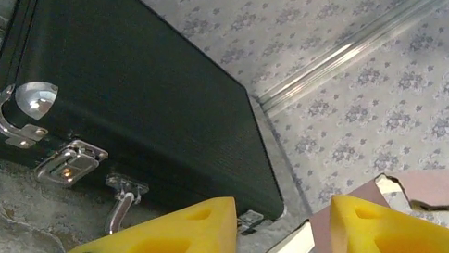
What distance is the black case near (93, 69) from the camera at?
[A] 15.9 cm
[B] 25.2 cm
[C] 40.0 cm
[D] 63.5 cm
[B] 25.2 cm
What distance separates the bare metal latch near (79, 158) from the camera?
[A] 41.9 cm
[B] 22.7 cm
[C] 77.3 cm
[B] 22.7 cm
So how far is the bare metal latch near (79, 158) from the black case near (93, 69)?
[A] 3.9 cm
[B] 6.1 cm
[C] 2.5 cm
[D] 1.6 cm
[B] 6.1 cm
